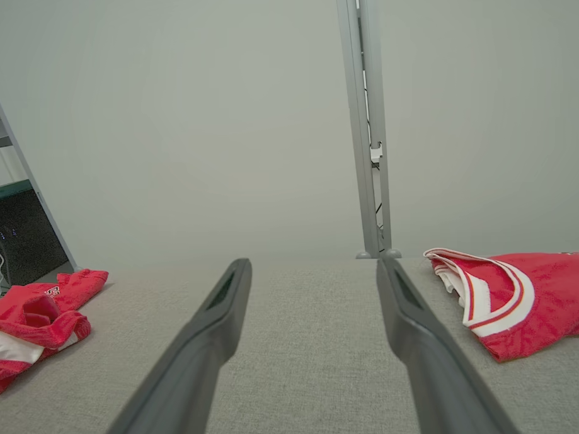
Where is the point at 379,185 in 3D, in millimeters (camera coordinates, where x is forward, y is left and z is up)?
(714, -210, 73)

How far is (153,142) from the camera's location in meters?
0.803

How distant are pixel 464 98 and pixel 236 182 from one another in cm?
54.1

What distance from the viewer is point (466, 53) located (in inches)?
22.35

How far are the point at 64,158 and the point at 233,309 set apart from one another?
39.75 inches

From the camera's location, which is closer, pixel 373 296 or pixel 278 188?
pixel 373 296

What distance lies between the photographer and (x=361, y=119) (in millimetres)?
671

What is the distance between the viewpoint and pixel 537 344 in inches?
9.48

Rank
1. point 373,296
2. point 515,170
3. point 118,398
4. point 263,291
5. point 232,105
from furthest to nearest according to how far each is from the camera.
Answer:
1. point 232,105
2. point 515,170
3. point 263,291
4. point 373,296
5. point 118,398

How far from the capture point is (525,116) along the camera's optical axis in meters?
0.570

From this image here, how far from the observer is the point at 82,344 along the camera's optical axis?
384mm

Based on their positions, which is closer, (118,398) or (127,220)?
(118,398)

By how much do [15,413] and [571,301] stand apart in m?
0.523

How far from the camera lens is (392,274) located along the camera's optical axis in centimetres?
9.2

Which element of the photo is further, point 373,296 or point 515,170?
point 515,170

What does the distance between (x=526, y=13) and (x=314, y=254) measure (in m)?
0.657

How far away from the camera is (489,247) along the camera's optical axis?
0.679 metres

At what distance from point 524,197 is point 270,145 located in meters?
0.568

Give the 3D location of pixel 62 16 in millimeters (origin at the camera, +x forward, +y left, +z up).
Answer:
(730, 535, 474)

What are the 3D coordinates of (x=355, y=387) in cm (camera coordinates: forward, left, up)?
(24.7, -5.3, -13.7)

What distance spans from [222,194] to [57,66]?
0.516 m

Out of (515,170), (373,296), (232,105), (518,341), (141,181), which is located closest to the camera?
(518,341)

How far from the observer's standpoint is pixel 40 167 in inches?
35.62
